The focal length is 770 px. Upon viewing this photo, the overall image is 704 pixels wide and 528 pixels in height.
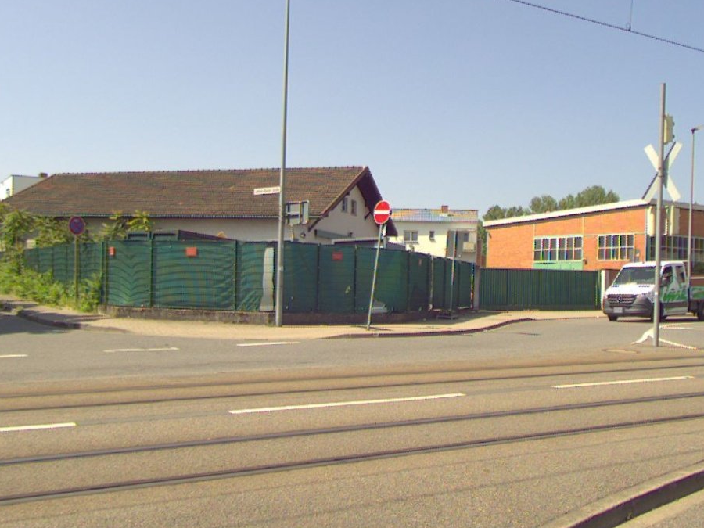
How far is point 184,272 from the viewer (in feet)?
69.6

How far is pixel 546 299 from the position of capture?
1442 inches

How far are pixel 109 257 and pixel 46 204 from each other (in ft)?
76.6

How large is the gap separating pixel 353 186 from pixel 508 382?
36.7m

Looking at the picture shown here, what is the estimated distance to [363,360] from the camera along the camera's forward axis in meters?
11.8

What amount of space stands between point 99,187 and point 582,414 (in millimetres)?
41413

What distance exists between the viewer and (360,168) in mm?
43435

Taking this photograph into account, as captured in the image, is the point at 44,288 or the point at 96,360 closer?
the point at 96,360

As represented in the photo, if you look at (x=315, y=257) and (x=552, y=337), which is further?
(x=315, y=257)

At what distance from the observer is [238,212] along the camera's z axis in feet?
129

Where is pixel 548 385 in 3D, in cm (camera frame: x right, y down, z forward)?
(242, 144, 951)

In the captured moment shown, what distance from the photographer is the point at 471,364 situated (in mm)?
11769

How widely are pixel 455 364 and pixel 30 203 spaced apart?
36754 mm

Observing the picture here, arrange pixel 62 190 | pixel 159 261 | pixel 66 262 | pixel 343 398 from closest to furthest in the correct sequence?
pixel 343 398
pixel 159 261
pixel 66 262
pixel 62 190

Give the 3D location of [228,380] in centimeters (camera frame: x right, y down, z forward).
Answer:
(-148, 135, 920)

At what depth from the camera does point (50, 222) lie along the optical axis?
4156 cm

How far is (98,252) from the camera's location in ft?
76.8

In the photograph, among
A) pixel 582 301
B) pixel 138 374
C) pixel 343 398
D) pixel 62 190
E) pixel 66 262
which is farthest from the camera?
pixel 62 190

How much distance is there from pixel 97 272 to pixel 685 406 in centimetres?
1891

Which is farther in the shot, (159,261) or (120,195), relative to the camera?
(120,195)

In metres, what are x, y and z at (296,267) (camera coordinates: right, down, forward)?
(-1.56, 0.08, 21.32)

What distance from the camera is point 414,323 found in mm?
20650

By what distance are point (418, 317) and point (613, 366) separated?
11.5 metres
